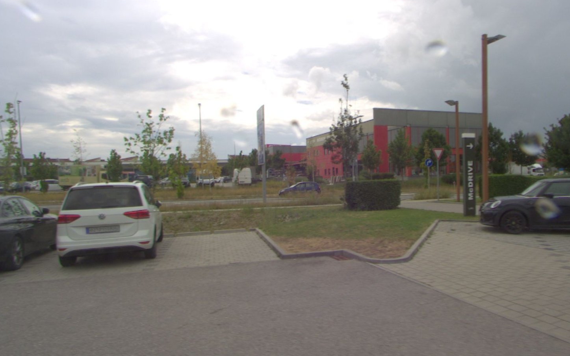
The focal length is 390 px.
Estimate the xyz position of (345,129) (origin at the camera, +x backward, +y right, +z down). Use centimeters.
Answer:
(-1846, 291, -224)

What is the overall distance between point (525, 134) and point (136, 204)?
228ft

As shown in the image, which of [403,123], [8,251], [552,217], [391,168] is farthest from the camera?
[391,168]

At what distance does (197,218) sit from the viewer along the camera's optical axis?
19912 millimetres

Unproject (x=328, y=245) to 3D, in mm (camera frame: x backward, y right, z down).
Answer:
(-8851, 1011, 1510)

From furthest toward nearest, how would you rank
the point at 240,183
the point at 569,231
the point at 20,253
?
the point at 240,183 → the point at 569,231 → the point at 20,253

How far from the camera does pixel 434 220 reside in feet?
42.1

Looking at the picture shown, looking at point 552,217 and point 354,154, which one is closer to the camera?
point 552,217

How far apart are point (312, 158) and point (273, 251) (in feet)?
135

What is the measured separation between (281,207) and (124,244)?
1439cm

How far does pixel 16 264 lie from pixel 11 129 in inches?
411

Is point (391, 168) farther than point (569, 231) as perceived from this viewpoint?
Yes

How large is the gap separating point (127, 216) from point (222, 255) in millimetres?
2034

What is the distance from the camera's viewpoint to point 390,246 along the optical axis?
8.26 metres

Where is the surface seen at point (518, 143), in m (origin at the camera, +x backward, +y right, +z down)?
(-61.73, 39.33, -5.66)

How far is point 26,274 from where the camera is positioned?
7.56 m

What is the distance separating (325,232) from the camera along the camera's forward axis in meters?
11.1

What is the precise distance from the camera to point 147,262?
819cm

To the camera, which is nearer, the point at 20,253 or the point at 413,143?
the point at 20,253

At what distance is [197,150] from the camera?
149 ft

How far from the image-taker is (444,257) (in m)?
7.14

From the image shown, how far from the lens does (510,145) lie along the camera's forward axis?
6303 cm

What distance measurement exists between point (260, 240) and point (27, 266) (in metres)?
5.05
